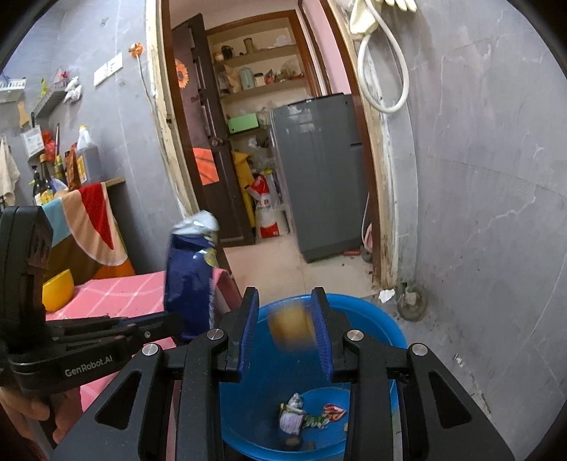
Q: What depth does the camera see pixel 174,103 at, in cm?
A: about 63.9 cm
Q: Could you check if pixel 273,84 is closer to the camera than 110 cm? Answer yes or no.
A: no
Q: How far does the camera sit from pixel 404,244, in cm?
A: about 76.7 cm
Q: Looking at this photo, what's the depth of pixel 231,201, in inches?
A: about 61.0 in
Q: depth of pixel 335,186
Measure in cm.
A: about 106.8 cm
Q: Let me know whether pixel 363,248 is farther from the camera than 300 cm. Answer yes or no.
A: no
